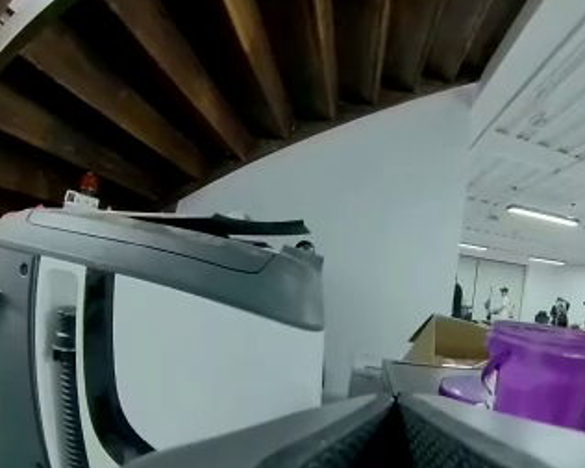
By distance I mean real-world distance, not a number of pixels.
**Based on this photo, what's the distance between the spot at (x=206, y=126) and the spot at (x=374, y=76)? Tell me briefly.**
About 0.87 m.

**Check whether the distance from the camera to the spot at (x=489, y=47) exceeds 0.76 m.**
yes

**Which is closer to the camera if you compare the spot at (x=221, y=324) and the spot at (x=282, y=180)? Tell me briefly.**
The spot at (x=221, y=324) is the nearer one.

